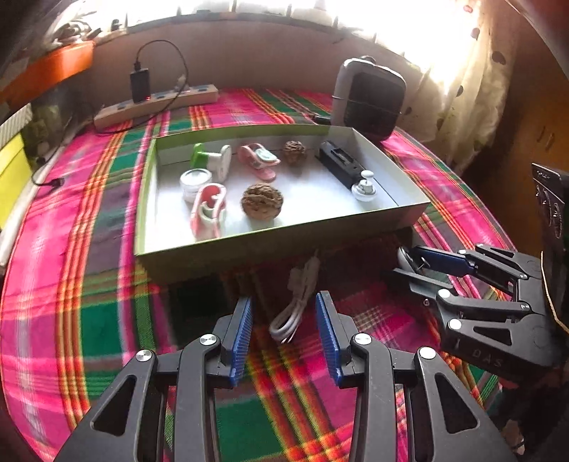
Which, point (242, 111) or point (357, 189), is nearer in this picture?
point (357, 189)

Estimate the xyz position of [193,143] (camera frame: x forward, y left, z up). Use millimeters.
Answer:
(195, 92, 100)

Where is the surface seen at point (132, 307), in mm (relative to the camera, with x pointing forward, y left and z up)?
(112, 98, -43)

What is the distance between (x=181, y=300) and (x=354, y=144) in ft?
0.86

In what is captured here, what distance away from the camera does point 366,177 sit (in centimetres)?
18.9

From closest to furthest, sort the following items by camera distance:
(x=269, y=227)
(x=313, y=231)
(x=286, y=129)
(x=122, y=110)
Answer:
(x=313, y=231) < (x=269, y=227) < (x=286, y=129) < (x=122, y=110)

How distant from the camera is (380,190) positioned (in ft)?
0.75

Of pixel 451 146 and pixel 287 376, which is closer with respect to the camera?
pixel 287 376

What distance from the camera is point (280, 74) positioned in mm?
458

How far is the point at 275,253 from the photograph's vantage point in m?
0.14

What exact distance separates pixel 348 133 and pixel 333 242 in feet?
0.59

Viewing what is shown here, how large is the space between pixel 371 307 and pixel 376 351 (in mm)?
78

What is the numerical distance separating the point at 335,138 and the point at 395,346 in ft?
0.81

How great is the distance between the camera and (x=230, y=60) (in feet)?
1.29

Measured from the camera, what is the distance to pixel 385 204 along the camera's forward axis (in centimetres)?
21.4

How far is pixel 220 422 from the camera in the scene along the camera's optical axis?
84 millimetres

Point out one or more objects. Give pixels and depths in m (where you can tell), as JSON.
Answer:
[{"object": "grey fan heater", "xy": [370, 102], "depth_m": 0.267}, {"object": "power strip", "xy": [157, 102], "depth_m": 0.292}, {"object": "shallow green-sided box", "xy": [284, 245], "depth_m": 0.137}, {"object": "coiled white cable", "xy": [290, 312]}]

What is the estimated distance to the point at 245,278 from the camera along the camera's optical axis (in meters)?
0.14
